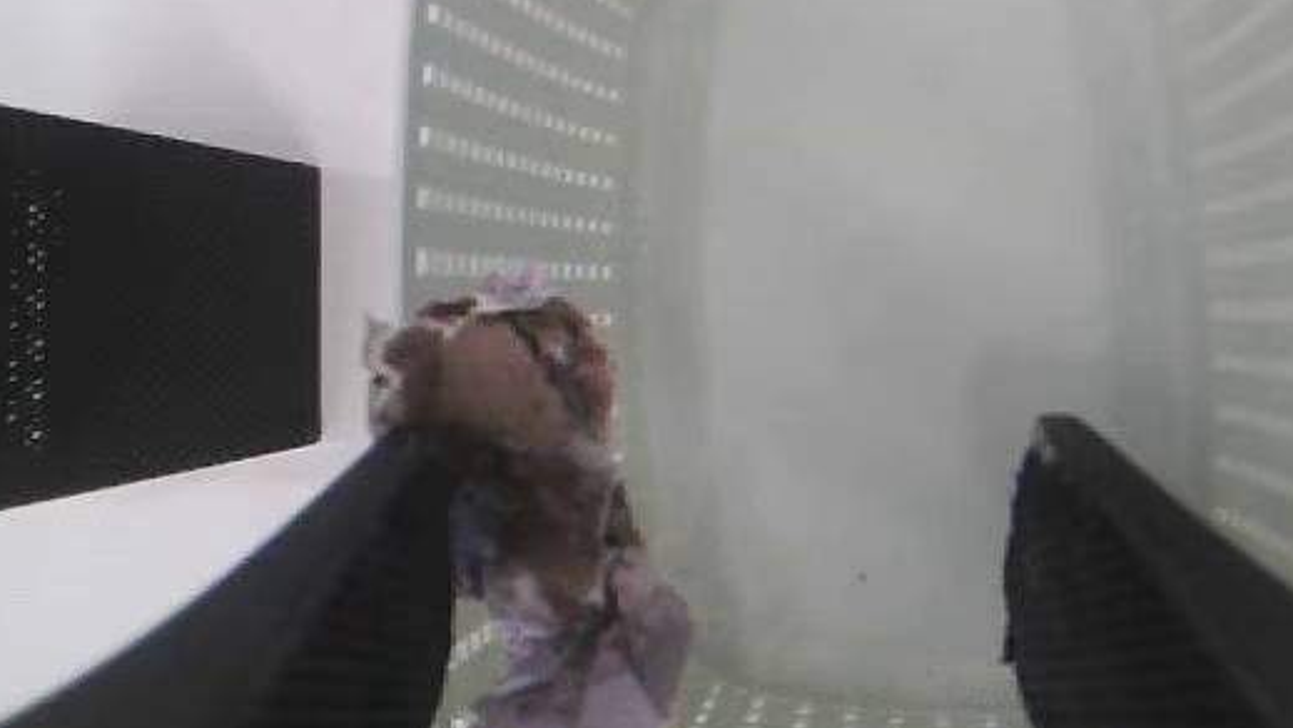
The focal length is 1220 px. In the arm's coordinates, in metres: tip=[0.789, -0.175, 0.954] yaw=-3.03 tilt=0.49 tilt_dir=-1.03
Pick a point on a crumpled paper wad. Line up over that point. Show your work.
Crumpled paper wad: at (534, 509)
Where the gripper would land: (860, 319)
Offset right in the image ~ -0.018 m
Offset up in the image ~ -0.004 m
Image right, in the arm's axes = (cos(yaw), sin(yaw)) = (cos(-3.03), sin(-3.03)) = (-0.994, -0.111)
Image up, in the arm's axes = (-sin(yaw), cos(yaw)) = (0.111, -0.994)
Move = offset right * image right + offset up * image up = -0.018 * (-0.994, -0.111) + (-0.004) * (0.111, -0.994) = (0.017, 0.006) m
Goal = tip + move = (0.789, -0.175) + (0.017, 0.006) = (0.806, -0.169) m
Distance to move = sqrt(0.017**2 + 0.006**2) = 0.018 m
Lined up already (within 0.02 m)? 0.018 < 0.02, so yes
